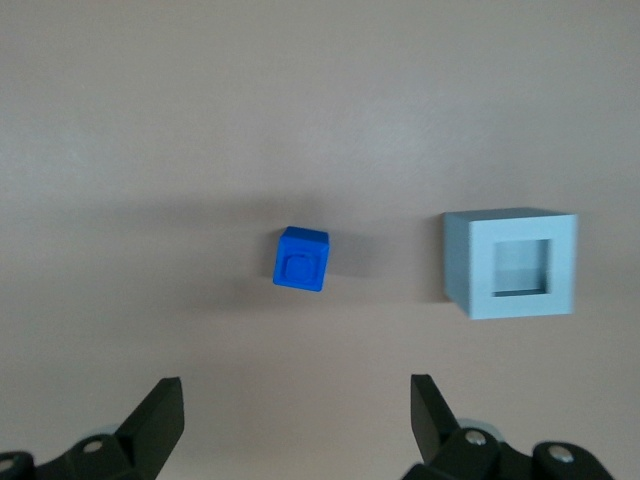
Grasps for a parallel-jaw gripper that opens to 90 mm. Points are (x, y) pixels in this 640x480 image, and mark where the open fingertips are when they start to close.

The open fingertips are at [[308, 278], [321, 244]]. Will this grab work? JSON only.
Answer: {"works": false, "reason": "too_narrow"}

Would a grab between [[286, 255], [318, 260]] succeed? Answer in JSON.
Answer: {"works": false, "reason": "too_narrow"}

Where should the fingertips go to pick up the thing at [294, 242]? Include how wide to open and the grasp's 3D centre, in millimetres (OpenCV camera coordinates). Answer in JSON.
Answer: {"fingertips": [[267, 252], [337, 263]], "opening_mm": 66, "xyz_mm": [-21, 16, 362]}

